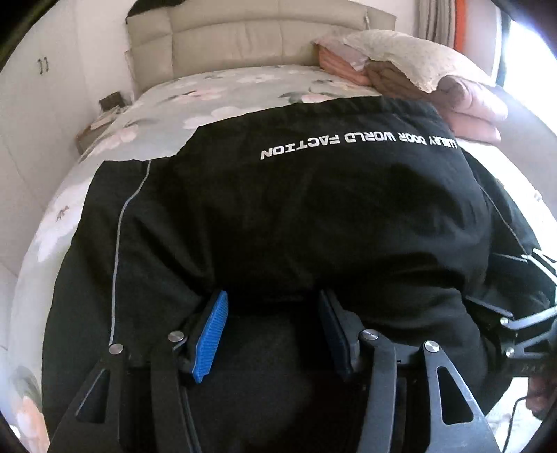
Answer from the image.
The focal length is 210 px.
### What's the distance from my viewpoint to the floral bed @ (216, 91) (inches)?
Estimated at 23.4 in.

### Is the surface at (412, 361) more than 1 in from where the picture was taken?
yes

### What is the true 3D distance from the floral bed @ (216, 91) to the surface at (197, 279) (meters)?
~0.731 m

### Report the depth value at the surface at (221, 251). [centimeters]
The surface at (221, 251) sits about 11.0 cm away.

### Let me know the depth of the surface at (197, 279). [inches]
The camera is 4.3 in from the surface at (197, 279).

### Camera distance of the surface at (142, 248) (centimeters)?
Close to 11.6 cm.

